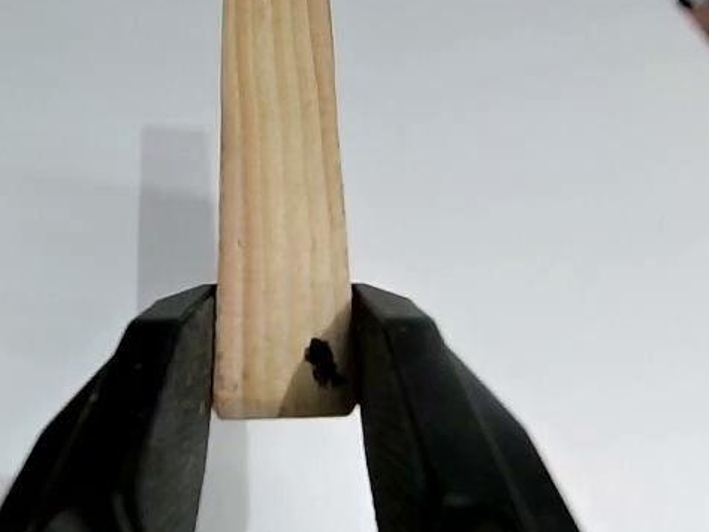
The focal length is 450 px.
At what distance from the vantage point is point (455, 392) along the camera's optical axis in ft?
0.213

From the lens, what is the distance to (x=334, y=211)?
0.328ft

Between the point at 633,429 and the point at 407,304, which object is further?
the point at 633,429

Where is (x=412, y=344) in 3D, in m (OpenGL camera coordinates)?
(0.009, -0.012, -0.071)

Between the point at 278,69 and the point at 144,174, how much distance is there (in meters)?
0.111

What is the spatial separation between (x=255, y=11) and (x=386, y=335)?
0.092 m

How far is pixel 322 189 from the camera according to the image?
0.334 feet

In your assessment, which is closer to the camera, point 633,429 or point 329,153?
point 329,153

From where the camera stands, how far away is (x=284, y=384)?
86 millimetres

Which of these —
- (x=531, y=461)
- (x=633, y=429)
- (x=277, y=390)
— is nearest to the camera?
(x=531, y=461)

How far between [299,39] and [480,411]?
9.8cm

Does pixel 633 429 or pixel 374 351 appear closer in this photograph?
pixel 374 351

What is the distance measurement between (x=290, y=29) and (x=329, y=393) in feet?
0.296

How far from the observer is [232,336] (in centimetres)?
8.7

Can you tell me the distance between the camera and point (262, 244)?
0.095 m

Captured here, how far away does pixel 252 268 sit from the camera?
92 mm

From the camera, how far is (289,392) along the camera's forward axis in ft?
0.281

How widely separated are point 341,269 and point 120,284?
0.371ft

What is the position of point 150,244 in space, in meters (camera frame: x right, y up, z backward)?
(-0.084, 0.009, -0.178)

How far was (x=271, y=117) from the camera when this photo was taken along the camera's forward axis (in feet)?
0.352

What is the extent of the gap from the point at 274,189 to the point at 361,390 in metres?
0.047

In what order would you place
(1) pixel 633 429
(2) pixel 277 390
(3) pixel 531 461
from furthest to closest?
(1) pixel 633 429 → (2) pixel 277 390 → (3) pixel 531 461

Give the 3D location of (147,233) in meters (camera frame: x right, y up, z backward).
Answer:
(-0.086, 0.013, -0.180)
